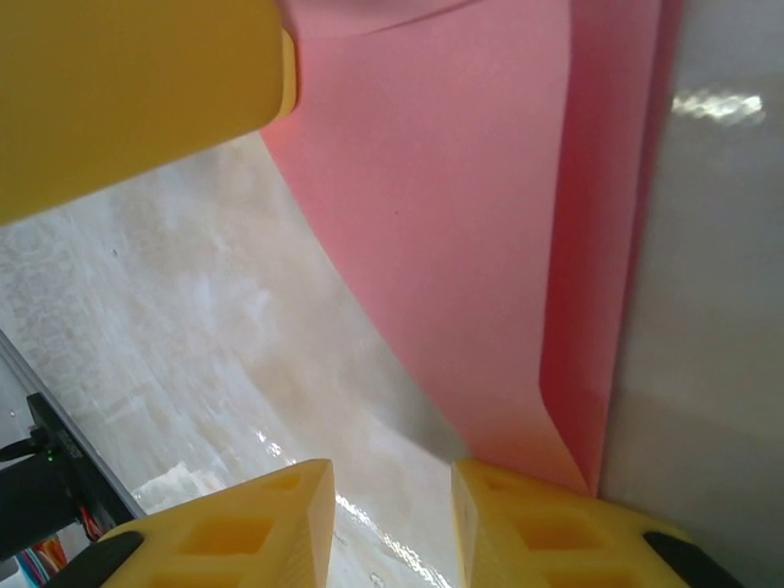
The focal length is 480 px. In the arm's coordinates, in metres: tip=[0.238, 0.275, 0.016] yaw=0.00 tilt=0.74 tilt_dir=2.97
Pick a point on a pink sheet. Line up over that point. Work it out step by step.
Pink sheet: pixel (474, 232)
Spot straight below the gripper: (419, 463)
Error right in the image ≈ 0.012 m
Error up in the image ≈ 0.050 m
Image right, in the arm's axes = (cos(yaw), sin(yaw)) = (cos(0.00), sin(0.00)) = (1.000, 0.000)
Image up, in the arm's axes = (-sin(yaw), cos(yaw)) = (0.000, 1.000)
Move = error right × image right + error up × image up = 0.012 × (1.000, 0.000) + 0.050 × (0.000, 1.000) = (0.012, 0.050) m
Goal = tip + move = (0.238, 0.275) + (0.012, 0.050) = (0.250, 0.325) m
Distance to move = √(0.012² + 0.050²) = 0.051 m
Lined up to begin with (within 0.02 m)? 0.051 ≥ 0.02, so no
